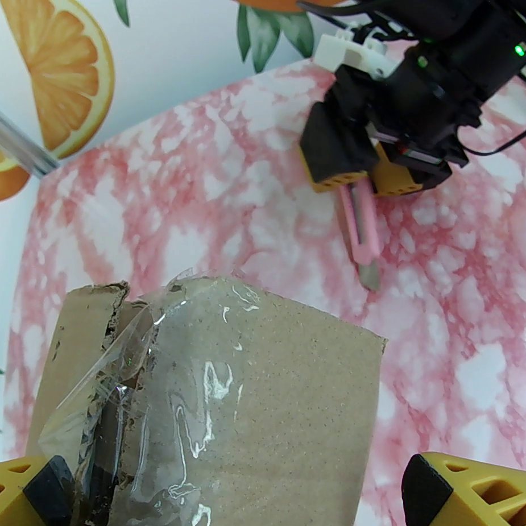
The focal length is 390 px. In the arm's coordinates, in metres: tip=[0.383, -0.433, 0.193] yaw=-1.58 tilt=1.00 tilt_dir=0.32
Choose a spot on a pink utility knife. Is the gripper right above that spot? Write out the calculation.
Pink utility knife: pixel (357, 197)
Going straight down, the gripper lands at: (334, 461)
Gap right in the picture ≈ 0.046 m
Gap up in the picture ≈ 0.189 m
Picture right, in the arm's axes = (cos(yaw), sin(yaw)) = (cos(-1.58), sin(-1.58)) = (-0.009, -1.000)
Picture up, in the arm's axes = (-sin(yaw), cos(yaw)) = (1.000, -0.009)
Move = gap right × picture right + gap up × picture up = 0.046 × (-0.009, -1.000) + 0.189 × (1.000, -0.009) = (0.189, -0.048) m
Target = tip + move = (0.383, -0.433) + (0.189, -0.048) = (0.572, -0.481) m
Distance to move = √(0.189² + (-0.048)²) = 0.195 m
Lined up (within 0.02 m)? 0.195 ≥ 0.02, so no
